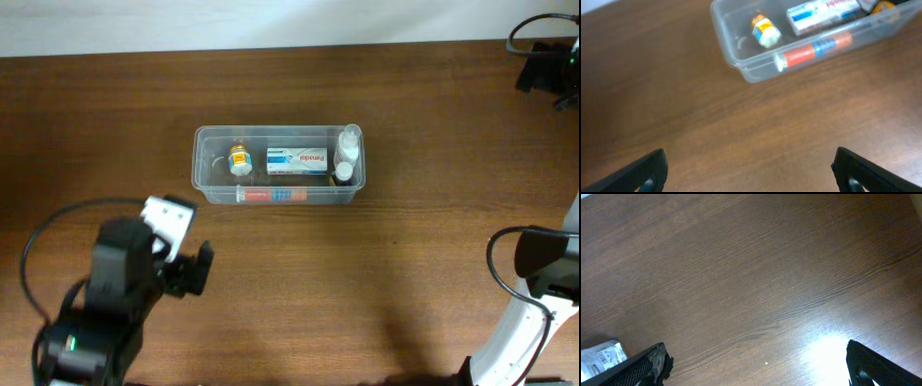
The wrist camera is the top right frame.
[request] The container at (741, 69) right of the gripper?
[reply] no
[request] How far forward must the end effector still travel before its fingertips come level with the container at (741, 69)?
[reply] about 0.190 m
